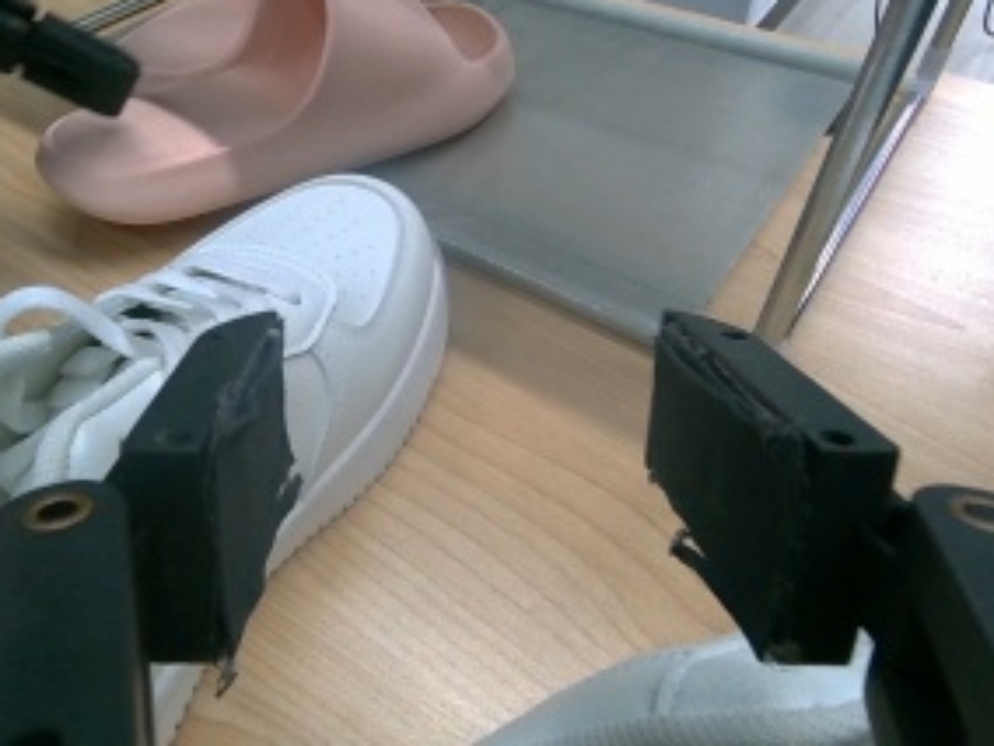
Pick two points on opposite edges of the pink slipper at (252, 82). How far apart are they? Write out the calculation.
Physical size ≈ 22.8 cm
Edges: (43, 144), (483, 14)
Apparent size = sqrt((483 - 43)^2 + (144 - 14)^2) = 459 px
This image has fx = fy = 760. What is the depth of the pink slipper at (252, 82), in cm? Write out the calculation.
Depth = focal length * physical size / apparent size = 760 * 22.8 / 459 = 37.8 cm
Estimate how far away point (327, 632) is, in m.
0.22
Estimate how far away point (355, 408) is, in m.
0.23
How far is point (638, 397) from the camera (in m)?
0.28
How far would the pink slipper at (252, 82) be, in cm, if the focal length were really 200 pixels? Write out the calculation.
Depth = focal length * physical size / apparent size = 200 * 22.8 / 459 = 9.9 cm
